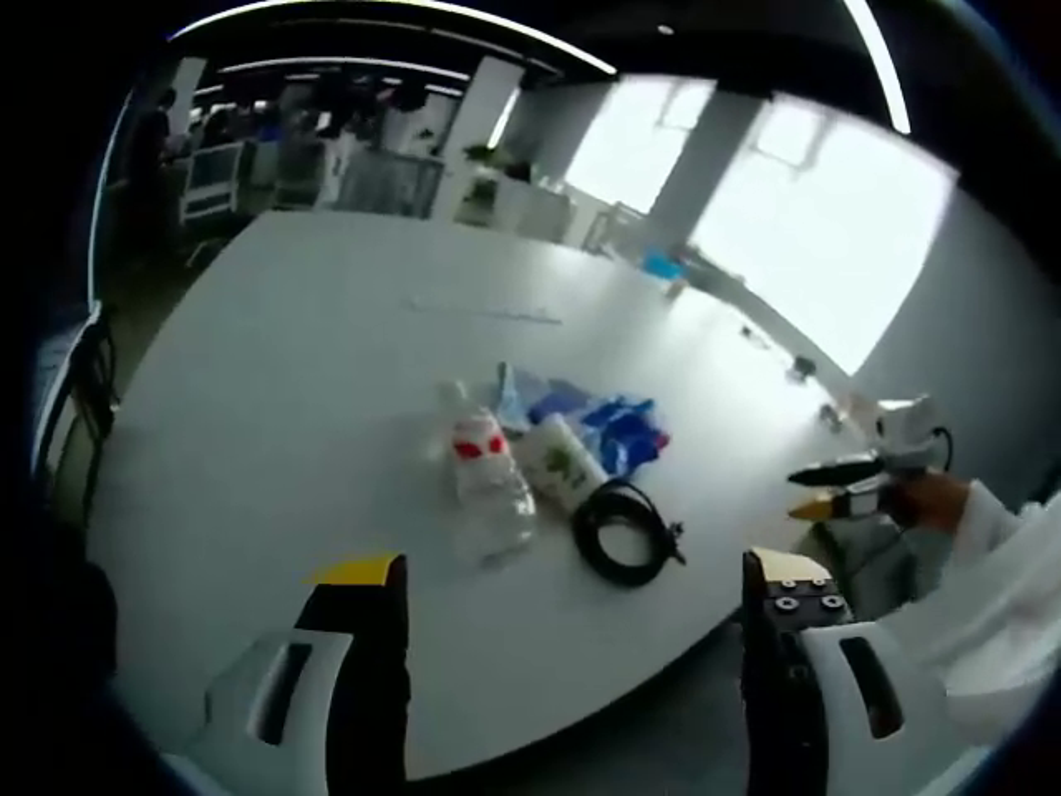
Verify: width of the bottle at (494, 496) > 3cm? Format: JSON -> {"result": true}
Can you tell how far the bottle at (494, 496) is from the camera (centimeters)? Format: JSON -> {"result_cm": 28.0}
